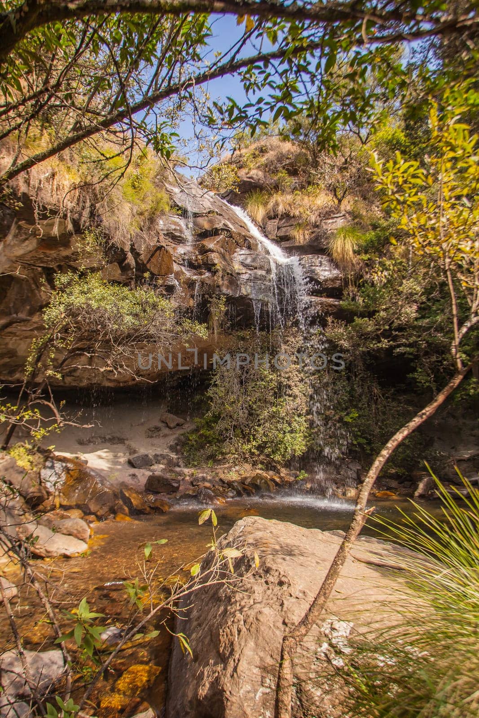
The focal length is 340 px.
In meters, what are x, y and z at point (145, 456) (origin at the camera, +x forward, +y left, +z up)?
(8.02, 2.26, -2.33)

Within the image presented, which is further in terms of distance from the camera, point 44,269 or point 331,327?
point 331,327

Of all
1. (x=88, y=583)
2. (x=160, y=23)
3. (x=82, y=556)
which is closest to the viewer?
(x=160, y=23)

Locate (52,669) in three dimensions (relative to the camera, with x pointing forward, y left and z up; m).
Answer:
(2.14, 1.19, -1.98)

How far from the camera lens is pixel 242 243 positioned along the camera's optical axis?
9641 millimetres

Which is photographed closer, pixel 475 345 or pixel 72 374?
pixel 475 345

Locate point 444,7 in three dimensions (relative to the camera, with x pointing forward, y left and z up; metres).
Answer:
(1.21, -0.74, 1.27)

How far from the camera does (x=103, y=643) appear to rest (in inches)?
92.9

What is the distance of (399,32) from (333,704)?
2471mm

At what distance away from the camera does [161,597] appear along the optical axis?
9.03 feet

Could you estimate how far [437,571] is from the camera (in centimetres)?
141

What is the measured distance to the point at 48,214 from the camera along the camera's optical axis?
541cm

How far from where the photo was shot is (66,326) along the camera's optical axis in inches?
240

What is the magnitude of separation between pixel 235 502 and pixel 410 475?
13.7 feet

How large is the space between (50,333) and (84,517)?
2.97 m

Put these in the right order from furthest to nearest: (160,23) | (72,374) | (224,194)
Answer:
(224,194) > (72,374) > (160,23)

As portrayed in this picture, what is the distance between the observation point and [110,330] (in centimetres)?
623

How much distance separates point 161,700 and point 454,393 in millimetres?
8114

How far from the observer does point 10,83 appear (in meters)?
1.76

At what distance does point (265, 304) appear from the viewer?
9383 mm

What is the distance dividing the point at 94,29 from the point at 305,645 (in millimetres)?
2844

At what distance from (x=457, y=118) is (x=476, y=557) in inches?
79.0

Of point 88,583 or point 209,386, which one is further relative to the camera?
point 209,386
